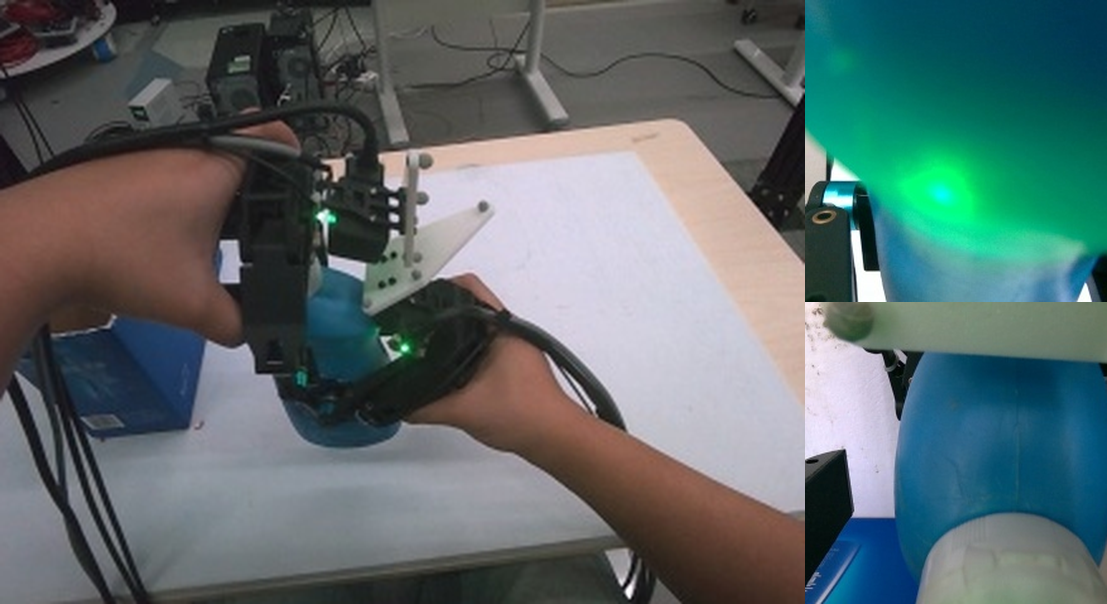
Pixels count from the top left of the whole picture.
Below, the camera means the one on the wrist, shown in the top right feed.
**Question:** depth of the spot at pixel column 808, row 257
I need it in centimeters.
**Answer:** roughly 5.8 cm

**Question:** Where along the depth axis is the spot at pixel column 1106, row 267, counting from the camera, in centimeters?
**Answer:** roughly 7.1 cm

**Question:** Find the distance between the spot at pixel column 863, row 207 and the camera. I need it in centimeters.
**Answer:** roughly 9.1 cm

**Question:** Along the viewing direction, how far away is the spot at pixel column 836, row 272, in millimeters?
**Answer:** roughly 55 mm

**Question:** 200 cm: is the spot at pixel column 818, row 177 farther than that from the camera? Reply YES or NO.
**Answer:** NO

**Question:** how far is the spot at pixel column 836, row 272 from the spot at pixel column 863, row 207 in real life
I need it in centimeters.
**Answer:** roughly 3.7 cm

